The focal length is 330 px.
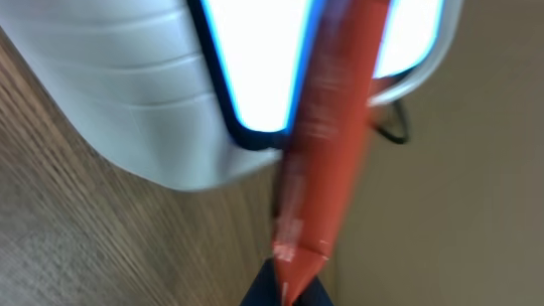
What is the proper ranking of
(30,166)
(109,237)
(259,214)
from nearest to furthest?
(30,166), (109,237), (259,214)

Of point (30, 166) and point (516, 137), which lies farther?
point (516, 137)

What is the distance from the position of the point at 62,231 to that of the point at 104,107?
76 millimetres

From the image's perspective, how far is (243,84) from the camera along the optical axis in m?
0.09

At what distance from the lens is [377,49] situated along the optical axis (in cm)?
6.5

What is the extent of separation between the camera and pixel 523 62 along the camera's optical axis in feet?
0.51

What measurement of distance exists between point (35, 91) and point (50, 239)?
0.197ft

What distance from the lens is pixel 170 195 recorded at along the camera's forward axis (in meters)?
0.17

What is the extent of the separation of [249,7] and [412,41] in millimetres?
49

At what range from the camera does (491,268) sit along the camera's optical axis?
0.24m

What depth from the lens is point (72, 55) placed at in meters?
0.08

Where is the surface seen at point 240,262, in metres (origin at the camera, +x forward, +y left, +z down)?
(0.244, 0.023, 0.081)

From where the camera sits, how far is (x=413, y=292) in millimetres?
326

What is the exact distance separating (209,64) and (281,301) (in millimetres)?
57

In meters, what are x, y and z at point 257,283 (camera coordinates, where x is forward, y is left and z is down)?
(0.075, 0.003, 0.030)

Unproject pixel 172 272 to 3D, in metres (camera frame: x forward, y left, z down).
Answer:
(0.193, 0.058, 0.070)

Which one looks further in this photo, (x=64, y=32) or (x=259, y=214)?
(x=259, y=214)

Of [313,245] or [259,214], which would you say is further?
[259,214]

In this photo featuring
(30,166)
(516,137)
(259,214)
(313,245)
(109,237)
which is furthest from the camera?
(259,214)

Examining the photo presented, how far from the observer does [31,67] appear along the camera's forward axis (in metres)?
0.10

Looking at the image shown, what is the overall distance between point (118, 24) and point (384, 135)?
0.690 ft

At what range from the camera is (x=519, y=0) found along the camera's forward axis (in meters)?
0.14

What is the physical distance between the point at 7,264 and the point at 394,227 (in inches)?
10.63
